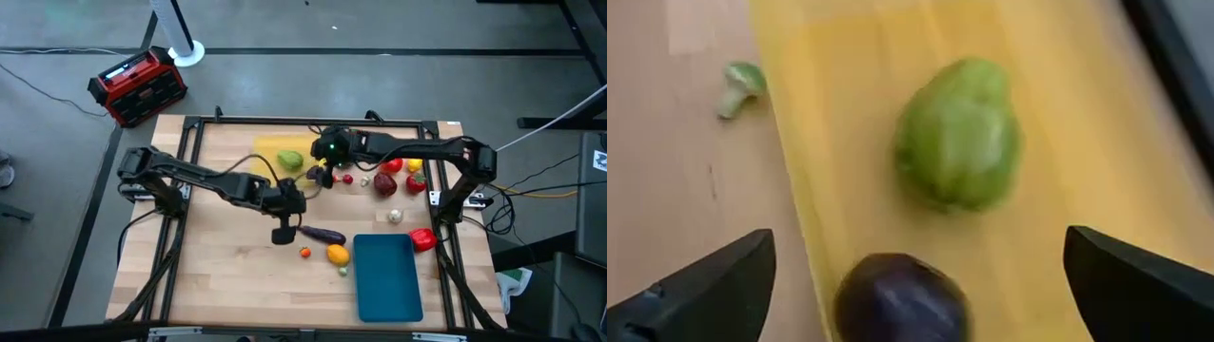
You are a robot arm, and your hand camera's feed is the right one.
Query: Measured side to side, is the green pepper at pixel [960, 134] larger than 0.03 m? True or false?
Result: True.
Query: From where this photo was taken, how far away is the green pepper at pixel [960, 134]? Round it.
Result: It's about 23 cm away.
